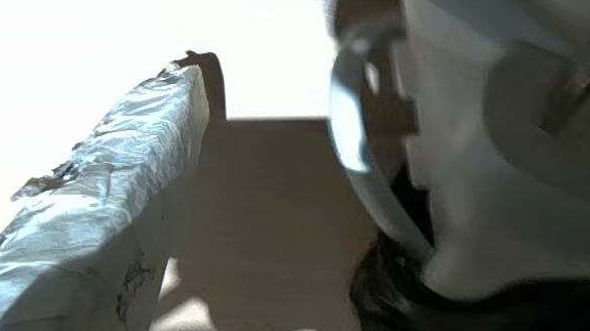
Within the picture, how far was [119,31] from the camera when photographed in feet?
0.547

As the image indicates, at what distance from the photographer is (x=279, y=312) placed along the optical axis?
18.9 cm

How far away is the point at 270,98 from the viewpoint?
16.6 cm

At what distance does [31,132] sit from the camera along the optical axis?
7.16 inches

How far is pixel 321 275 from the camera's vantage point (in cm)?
18.2

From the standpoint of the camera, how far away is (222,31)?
0.162 m

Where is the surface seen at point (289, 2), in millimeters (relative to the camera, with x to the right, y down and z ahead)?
(-1, -38, 155)

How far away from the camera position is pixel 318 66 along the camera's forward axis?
16.0cm

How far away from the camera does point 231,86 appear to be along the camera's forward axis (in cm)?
16.7

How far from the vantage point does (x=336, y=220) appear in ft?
0.574
